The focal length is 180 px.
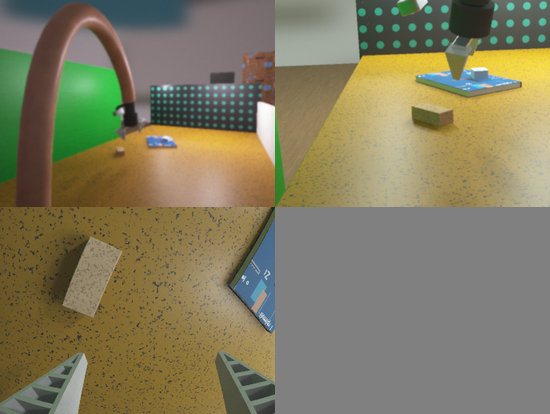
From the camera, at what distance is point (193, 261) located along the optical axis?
7.26 inches

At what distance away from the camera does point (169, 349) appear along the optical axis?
21.8 cm

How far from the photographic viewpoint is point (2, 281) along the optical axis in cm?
15.0

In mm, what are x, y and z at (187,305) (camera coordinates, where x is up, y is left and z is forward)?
(6, -58, 201)

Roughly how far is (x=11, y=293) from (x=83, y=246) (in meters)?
0.094

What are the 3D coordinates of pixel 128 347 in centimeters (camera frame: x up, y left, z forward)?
(-4.2, 1.1, 20.4)

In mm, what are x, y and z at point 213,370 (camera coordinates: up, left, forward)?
(-98, -117, 252)

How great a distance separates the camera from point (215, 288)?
20.2cm

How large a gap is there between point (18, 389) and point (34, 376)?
0.144 feet

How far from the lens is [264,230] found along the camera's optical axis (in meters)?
0.182

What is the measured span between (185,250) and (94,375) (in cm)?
18.1

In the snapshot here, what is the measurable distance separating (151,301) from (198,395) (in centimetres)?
19.2

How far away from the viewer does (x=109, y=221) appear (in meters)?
0.154

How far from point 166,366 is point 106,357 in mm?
80

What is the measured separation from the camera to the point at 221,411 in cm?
31.2

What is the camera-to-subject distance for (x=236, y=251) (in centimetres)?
19.0

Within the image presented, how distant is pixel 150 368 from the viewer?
22.3cm
